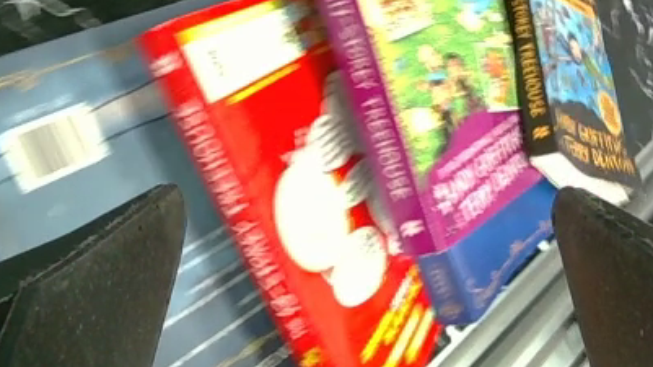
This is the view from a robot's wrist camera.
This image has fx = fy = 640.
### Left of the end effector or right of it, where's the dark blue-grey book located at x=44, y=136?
left

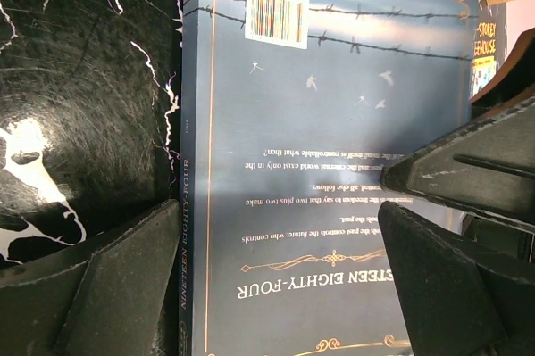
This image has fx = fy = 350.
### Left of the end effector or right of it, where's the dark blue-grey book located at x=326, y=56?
right

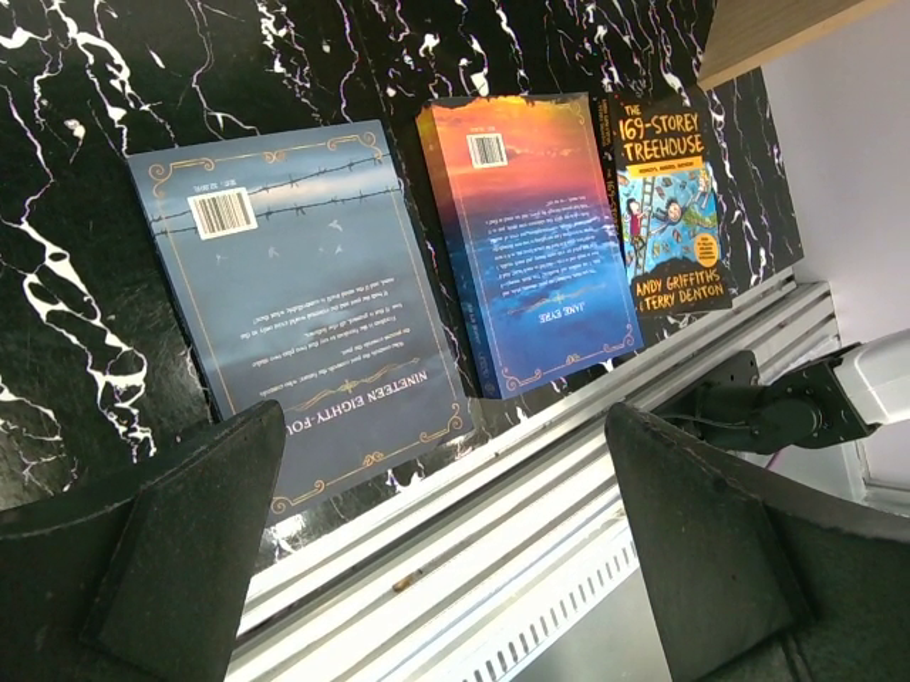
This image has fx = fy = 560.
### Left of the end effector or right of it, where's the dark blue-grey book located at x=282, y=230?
left

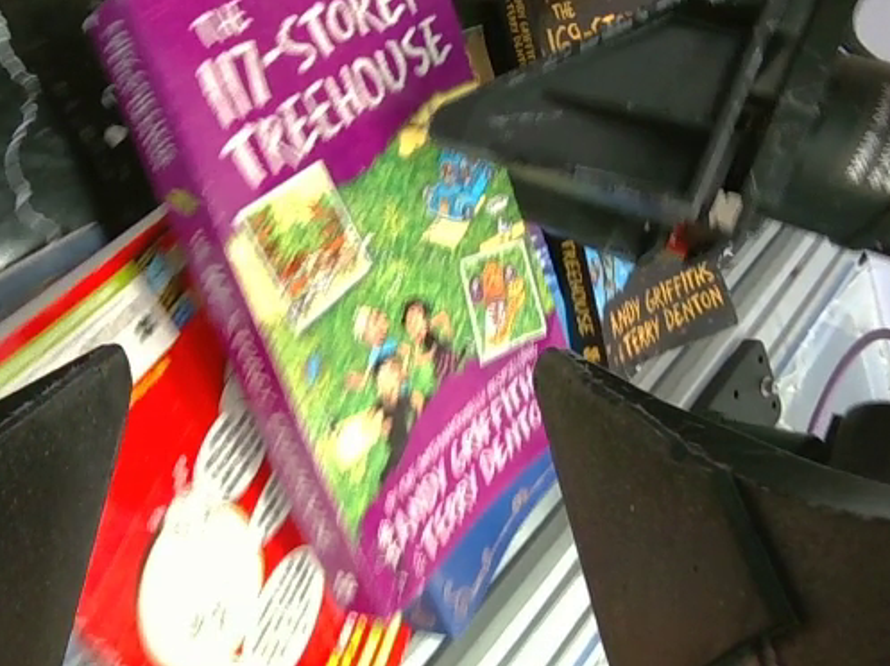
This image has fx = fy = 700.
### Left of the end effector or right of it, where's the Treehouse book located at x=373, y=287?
right

